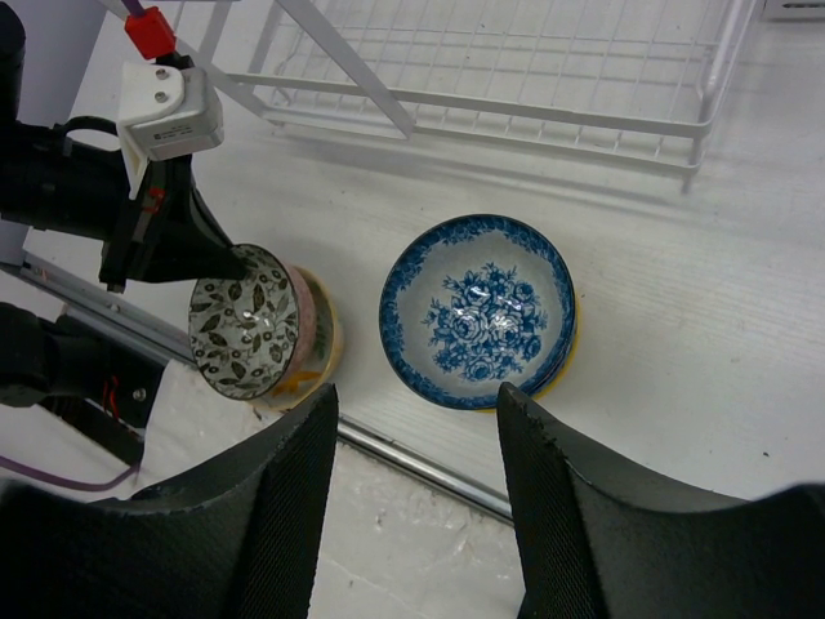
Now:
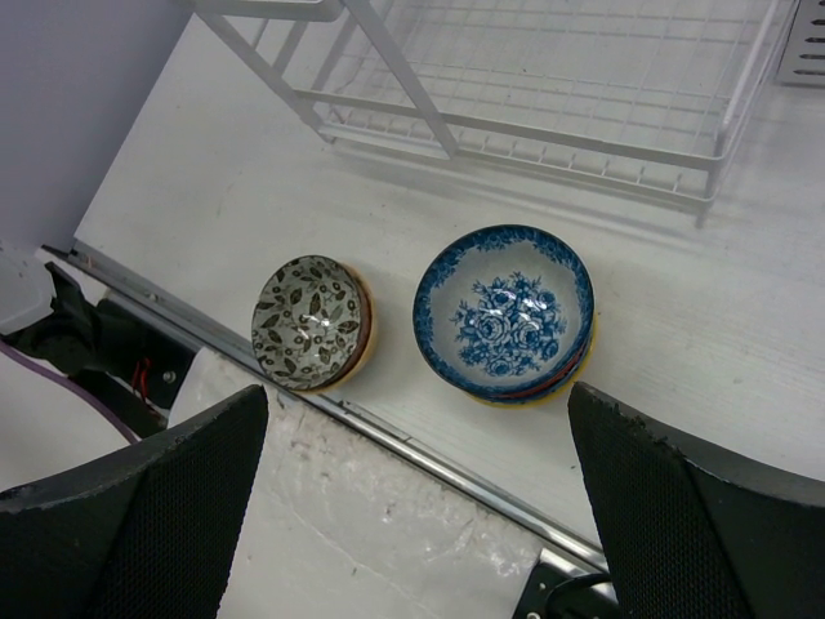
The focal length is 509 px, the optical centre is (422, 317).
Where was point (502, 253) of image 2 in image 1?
[471, 245]
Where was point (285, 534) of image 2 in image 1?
hidden
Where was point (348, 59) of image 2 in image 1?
[290, 28]
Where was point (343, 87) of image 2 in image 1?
[285, 62]
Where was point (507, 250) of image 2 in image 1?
[476, 242]
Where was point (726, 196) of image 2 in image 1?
[713, 156]
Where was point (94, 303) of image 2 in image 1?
[53, 320]
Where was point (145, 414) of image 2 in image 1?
[123, 434]
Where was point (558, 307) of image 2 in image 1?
[538, 299]
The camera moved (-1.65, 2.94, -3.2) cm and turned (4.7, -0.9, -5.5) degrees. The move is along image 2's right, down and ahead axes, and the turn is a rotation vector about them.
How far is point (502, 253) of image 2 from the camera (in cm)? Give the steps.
Same point in image 1: (471, 245)
Lens distortion: small
Without the rotation = (471, 245) rotated by (-4.7, 0.9, 5.5) degrees = (483, 292)
Disparity in y = 292 - 253 = 39 px
Pixels from centre = 292 - 317 = -25 px
Depth = (focal length * move down - pixels from centre * move ahead) / disparity = (509 * 2.94 - (-25) * (-3.2)) / 39 = (1496.46 - 80) / 39 = 1416.46 / 39 = 36.3 cm
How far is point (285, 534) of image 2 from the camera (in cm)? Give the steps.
Same point in image 1: hidden, so can't triangulate
Depth: about 45.5 cm
